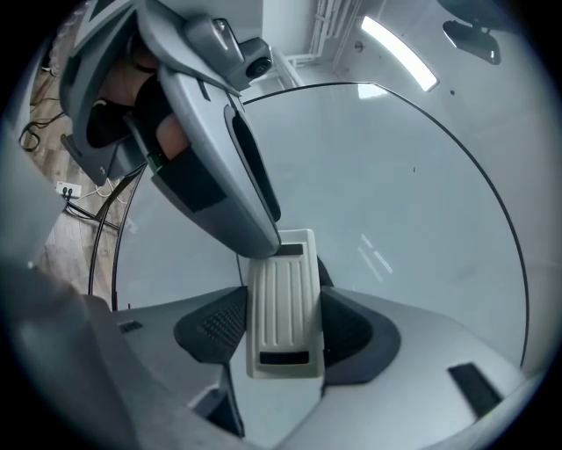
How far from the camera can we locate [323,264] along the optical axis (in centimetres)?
11.5

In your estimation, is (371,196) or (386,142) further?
(386,142)

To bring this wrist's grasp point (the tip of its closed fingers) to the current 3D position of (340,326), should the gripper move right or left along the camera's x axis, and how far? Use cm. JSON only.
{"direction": "right", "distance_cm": 3.7}

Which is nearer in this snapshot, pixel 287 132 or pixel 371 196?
pixel 371 196

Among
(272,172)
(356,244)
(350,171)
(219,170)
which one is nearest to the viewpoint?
(219,170)

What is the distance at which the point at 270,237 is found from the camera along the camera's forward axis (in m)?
0.070

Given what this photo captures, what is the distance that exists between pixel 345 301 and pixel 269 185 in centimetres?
9.7

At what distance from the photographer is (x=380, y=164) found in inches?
5.86

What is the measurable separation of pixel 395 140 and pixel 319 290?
0.864ft

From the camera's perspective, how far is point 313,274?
0.287ft

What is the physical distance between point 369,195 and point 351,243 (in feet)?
0.206

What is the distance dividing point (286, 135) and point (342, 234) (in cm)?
18.7

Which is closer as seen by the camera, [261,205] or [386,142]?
[261,205]

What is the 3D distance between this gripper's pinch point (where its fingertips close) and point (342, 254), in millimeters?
68

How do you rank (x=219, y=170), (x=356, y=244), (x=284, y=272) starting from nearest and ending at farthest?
(x=219, y=170) < (x=284, y=272) < (x=356, y=244)

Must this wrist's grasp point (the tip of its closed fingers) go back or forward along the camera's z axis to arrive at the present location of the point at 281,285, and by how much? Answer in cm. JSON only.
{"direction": "back", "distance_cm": 2.1}

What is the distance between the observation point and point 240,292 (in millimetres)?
79

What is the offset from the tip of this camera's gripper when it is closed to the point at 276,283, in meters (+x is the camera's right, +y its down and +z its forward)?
(0.001, -0.013, -0.020)

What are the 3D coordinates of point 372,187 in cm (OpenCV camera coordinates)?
(10.4, -4.5, 13.8)

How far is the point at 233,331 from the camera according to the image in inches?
2.43

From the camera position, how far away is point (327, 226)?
0.131 meters

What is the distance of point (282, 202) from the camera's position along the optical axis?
0.495 ft

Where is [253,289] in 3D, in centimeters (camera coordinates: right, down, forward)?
(-2.2, 4.5, 8.6)

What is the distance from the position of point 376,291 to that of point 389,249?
1.69 inches

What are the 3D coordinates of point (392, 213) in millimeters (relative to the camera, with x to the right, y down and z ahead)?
(118, -13, 122)

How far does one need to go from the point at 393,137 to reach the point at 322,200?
19.4cm

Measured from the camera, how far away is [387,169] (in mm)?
145
